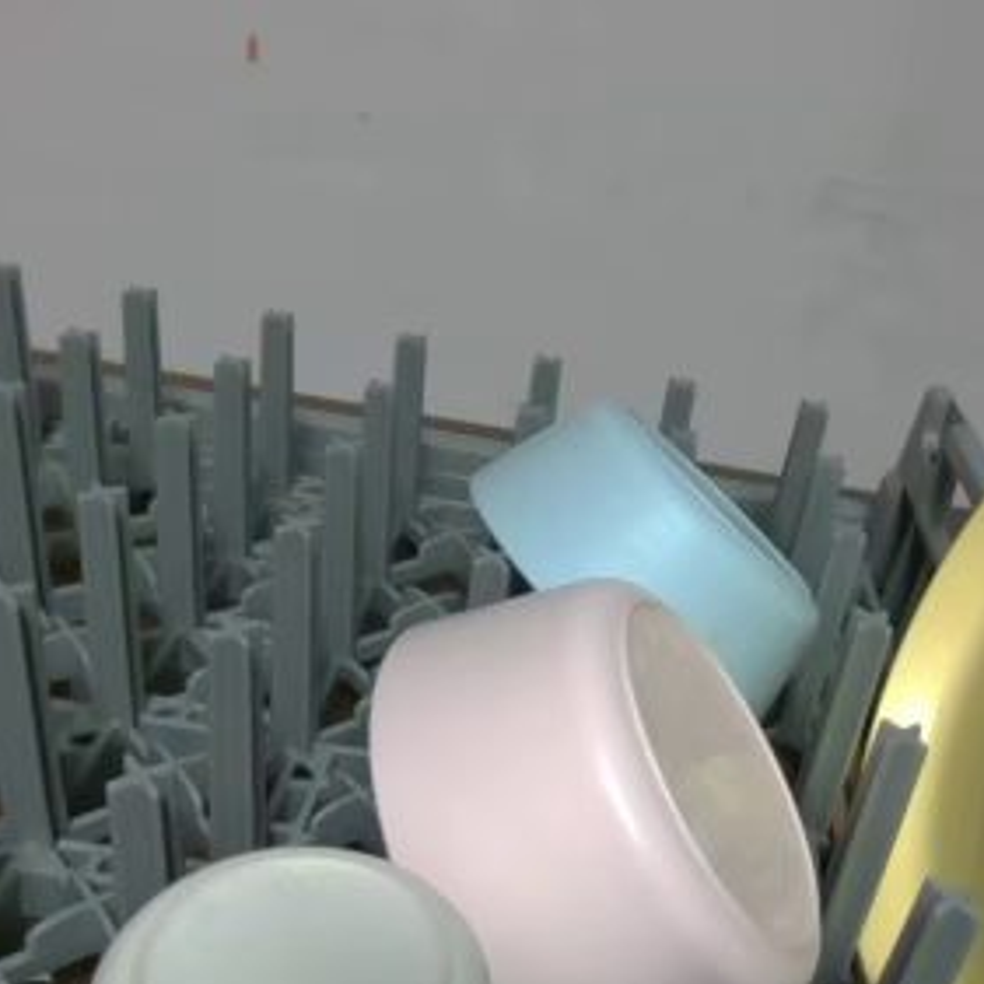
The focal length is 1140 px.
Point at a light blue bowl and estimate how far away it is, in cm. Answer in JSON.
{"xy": [600, 509], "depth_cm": 30.8}
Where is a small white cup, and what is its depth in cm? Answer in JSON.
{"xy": [292, 982], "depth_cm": 16.7}
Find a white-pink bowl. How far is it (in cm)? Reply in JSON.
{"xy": [579, 782], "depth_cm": 20.7}
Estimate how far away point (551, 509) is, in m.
0.312
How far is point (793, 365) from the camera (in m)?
0.592
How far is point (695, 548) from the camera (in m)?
0.304
